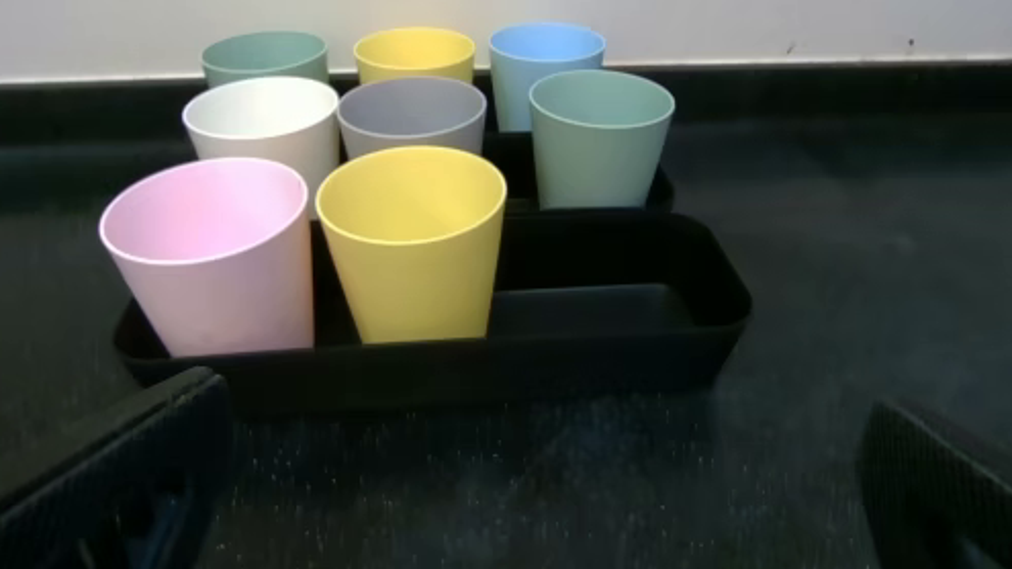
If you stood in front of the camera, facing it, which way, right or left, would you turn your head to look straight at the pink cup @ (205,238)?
right
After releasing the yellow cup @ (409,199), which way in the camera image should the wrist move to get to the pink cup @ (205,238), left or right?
left
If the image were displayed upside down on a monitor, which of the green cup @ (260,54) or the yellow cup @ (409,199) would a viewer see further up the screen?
the yellow cup
